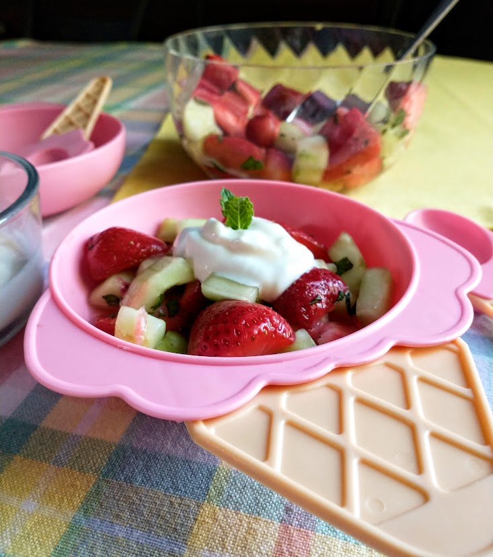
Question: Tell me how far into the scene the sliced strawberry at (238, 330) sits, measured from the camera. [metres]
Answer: 0.235

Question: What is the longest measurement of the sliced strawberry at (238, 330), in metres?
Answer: 0.033

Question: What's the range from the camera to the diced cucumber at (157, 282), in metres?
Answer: 0.263

